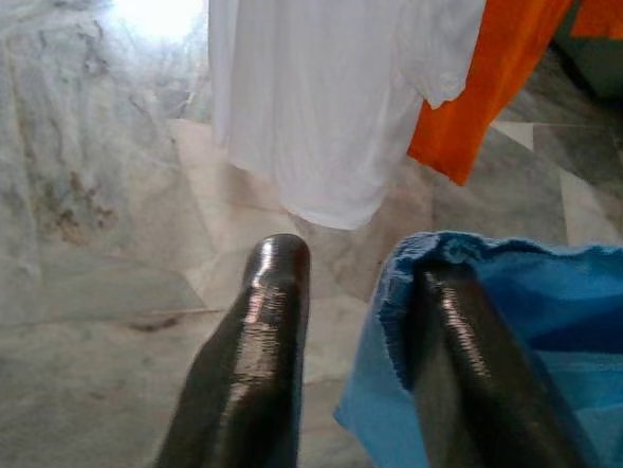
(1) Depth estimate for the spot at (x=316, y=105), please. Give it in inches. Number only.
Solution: 28.5
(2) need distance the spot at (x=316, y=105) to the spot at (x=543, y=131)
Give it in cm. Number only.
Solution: 71.4
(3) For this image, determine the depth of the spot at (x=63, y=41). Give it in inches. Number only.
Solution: 45.8
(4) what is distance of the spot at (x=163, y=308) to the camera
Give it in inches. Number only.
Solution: 31.1
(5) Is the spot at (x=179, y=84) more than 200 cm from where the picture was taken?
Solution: no
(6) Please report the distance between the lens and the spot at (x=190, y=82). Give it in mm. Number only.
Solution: 1110
